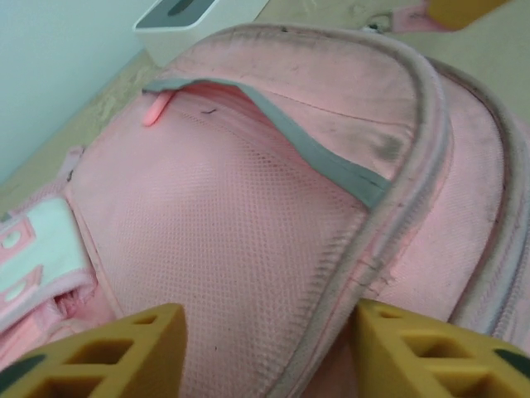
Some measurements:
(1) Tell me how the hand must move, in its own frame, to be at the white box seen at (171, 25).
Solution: 119 millimetres left / 88 millimetres up / 379 millimetres forward.
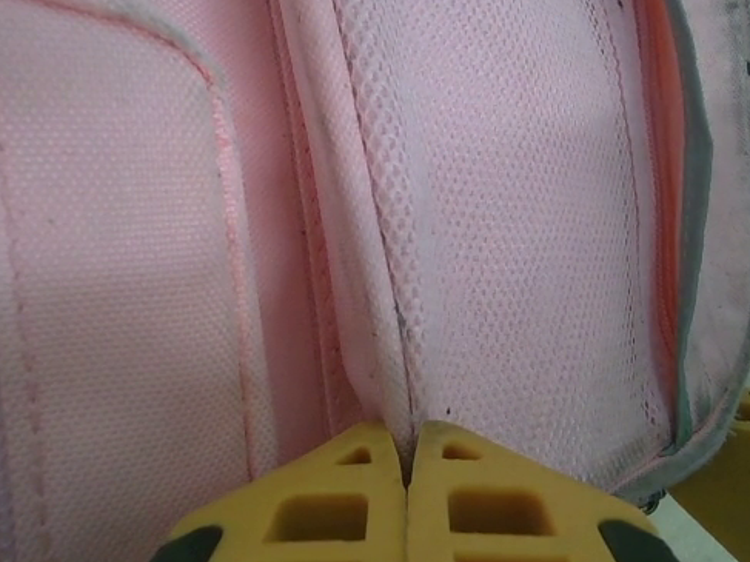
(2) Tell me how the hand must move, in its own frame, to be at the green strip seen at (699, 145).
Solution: 70 millimetres right / 28 millimetres up / 74 millimetres forward.
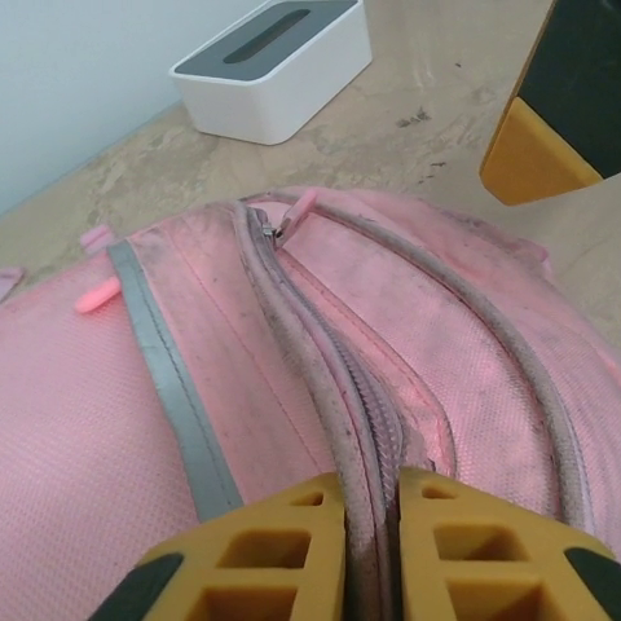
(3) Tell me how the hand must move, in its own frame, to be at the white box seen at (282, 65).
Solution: 79 millimetres left / 70 millimetres up / 410 millimetres forward.
